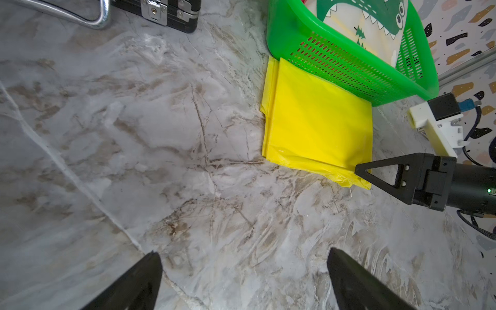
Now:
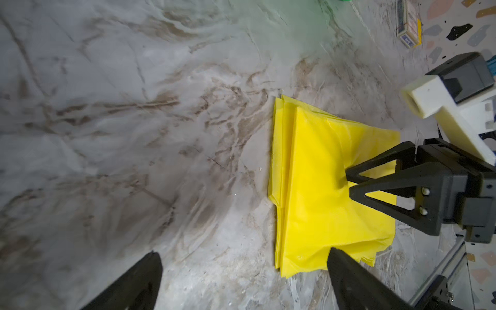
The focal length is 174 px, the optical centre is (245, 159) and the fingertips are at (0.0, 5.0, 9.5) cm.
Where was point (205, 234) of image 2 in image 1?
[269, 253]
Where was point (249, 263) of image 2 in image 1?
[295, 286]
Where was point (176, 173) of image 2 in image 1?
[257, 206]
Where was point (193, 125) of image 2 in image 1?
[269, 178]
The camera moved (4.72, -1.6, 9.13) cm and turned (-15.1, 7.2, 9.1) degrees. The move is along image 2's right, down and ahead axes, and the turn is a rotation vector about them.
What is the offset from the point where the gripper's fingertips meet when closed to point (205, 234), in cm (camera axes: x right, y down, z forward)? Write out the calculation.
Same point in image 1: (269, 253)
Lens distortion: small
Corrected for the turn = (269, 253) rotated by (15.1, -7.2, -9.1) degrees = (255, 197)
Parallax in x = 255 - 205 = 50 px
Pixels from centre = 255 - 245 = 10 px
Depth = (focal length * move right - pixels from centre * move ahead) / parallax = (174 * 4.72 - 10 * 9.13) / 50 = (821.28 - 91.3) / 50 = 729.98 / 50 = 14.6 cm
Right of the camera ~ -3.3 cm
Down from the camera ~ 5.9 cm
From the fingertips = (right, down, depth) - fingertips = (-3.3, 5.9, 14.6) - (0.0, 5.0, 9.5) = (-3.3, 0.9, 5.1) cm
Between the fingers? no
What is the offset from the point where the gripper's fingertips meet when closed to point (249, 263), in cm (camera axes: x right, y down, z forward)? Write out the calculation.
Same point in image 1: (295, 286)
Lens distortion: small
Corrected for the turn = (295, 286) rotated by (15.1, -7.2, -9.1) degrees = (280, 217)
Parallax in y = 217 - 263 = -46 px
Pixels from centre = 217 - 159 = 58 px
Depth = (focal length * move down - pixels from centre * move ahead) / parallax = (174 * (-1.6) - 58 * 9.13) / (-46) = (-278.4 - 529.54) / (-46) = -807.94 / (-46) = 17.6 cm
Right of the camera ~ 0.4 cm
Down from the camera ~ 9.8 cm
From the fingertips = (right, down, depth) - fingertips = (0.4, 9.8, 17.6) - (0.0, 5.0, 9.5) = (0.4, 4.8, 8.1) cm
Between the fingers? no
